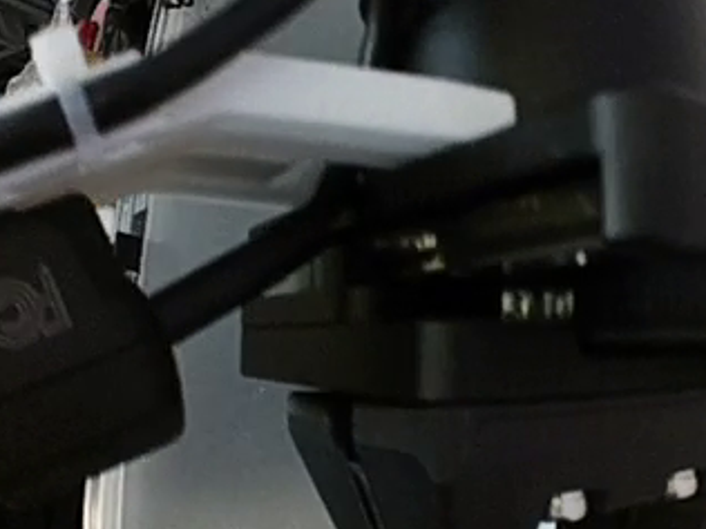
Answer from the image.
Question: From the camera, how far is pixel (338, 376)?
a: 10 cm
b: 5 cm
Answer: a

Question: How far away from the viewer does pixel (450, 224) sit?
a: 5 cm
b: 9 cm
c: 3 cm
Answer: b

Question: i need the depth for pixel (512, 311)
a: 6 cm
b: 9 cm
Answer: b

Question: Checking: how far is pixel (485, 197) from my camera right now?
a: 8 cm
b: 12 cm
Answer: a

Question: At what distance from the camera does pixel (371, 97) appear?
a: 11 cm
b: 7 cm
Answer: b

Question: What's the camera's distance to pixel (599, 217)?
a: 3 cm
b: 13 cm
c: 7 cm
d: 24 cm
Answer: c

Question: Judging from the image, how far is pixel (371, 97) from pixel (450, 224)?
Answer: 2 cm

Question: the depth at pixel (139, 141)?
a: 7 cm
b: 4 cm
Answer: a

